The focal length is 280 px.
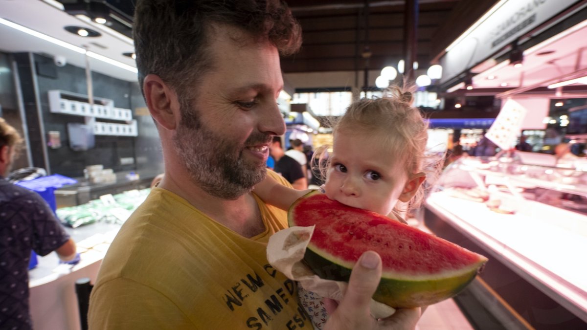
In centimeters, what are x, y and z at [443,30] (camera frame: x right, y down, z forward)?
(375, -337, 707)

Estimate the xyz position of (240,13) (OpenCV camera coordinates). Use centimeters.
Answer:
(-19, -53, 100)

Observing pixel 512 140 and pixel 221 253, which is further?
pixel 512 140

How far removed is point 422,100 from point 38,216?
14.8 metres

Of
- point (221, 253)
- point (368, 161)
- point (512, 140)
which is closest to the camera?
point (221, 253)

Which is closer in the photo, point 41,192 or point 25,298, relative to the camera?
point 25,298

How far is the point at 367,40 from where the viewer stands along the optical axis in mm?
7285

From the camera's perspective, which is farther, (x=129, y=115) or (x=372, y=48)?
(x=372, y=48)

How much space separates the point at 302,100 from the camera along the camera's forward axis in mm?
15828

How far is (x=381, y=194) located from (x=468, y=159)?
3947 mm

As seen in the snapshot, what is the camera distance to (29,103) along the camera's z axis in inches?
198

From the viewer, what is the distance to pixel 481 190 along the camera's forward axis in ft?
10.5

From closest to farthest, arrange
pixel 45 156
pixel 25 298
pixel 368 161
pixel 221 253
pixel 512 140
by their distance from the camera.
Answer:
pixel 221 253, pixel 368 161, pixel 25 298, pixel 512 140, pixel 45 156

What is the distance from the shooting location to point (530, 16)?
3.83 m

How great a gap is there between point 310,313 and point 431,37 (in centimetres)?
935

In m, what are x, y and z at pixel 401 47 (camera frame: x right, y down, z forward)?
(3.47, -3.78, 9.08)

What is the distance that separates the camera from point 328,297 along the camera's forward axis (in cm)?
72

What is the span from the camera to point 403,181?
123 cm

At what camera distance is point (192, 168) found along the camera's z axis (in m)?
1.08

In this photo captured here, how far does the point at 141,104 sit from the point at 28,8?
5.23 meters

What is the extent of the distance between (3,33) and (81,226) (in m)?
2.25

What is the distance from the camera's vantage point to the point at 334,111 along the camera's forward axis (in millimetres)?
1912

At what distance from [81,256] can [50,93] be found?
4.43 m
